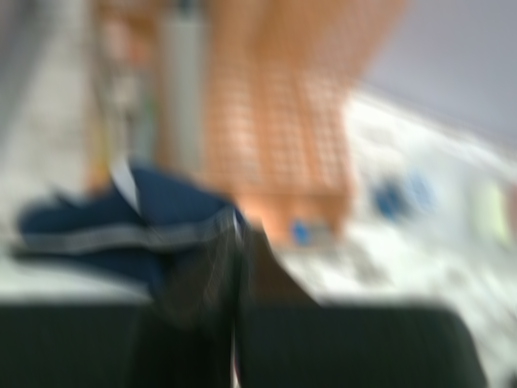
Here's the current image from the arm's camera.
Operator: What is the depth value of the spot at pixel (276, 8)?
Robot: 51.6 cm
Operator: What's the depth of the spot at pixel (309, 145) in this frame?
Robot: 59.3 cm
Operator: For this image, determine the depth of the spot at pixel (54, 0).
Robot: 52.6 cm
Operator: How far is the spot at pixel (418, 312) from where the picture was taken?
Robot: 3.3 cm
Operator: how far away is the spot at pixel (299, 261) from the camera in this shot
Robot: 53.0 cm
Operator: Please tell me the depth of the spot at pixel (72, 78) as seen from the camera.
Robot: 48.9 cm
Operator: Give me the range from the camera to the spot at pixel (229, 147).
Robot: 54.5 cm
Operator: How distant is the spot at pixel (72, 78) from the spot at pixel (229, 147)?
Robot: 22.9 cm
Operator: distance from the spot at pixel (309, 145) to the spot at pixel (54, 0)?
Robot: 43.0 cm
